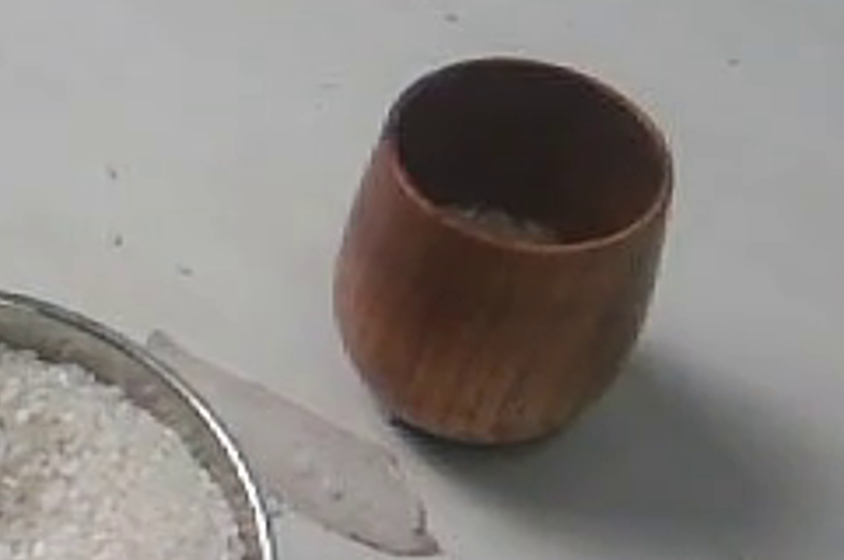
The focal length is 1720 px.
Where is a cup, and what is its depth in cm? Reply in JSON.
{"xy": [506, 362], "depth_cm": 39.4}
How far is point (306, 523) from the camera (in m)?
0.418
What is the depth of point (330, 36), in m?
0.541
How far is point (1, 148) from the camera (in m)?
0.495
